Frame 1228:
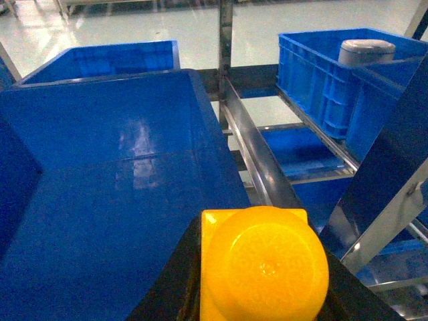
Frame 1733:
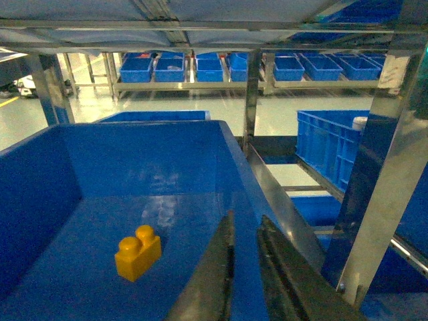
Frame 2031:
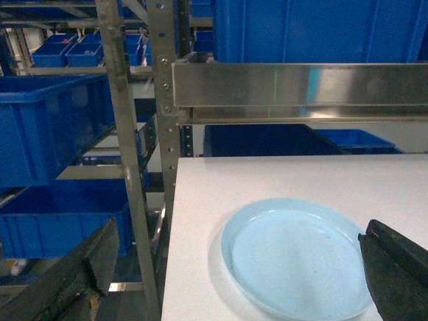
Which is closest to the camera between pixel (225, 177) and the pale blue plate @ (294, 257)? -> The pale blue plate @ (294, 257)
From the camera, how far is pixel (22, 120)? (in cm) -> 50.7 cm
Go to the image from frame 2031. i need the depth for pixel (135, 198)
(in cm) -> 73.8 cm
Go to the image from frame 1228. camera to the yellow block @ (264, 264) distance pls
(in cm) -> 6.2 cm
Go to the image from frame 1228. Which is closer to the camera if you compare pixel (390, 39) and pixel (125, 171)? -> Pixel (125, 171)
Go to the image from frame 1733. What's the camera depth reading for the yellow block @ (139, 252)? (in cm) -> 37.7 cm
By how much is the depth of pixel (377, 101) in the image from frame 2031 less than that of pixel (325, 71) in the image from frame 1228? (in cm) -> 9.3 cm
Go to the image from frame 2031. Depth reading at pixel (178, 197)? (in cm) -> 46.4 cm
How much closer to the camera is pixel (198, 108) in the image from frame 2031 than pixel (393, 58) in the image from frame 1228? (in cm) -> 25.6 cm
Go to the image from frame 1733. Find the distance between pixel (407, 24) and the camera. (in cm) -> 18.8 cm
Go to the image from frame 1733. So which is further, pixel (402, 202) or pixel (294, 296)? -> Pixel (402, 202)
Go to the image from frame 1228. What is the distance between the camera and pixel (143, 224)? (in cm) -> 42.0 cm
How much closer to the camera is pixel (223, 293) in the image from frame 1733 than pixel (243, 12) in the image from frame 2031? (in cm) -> 39.0 cm
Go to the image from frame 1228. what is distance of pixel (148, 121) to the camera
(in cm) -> 50.5 cm
